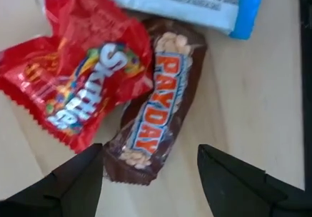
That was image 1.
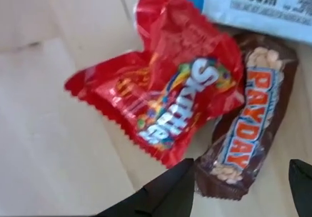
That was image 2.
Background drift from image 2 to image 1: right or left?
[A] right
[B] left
B
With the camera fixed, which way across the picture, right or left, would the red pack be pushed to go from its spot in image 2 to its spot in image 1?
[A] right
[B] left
B
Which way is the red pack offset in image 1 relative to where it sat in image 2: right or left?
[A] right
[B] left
B
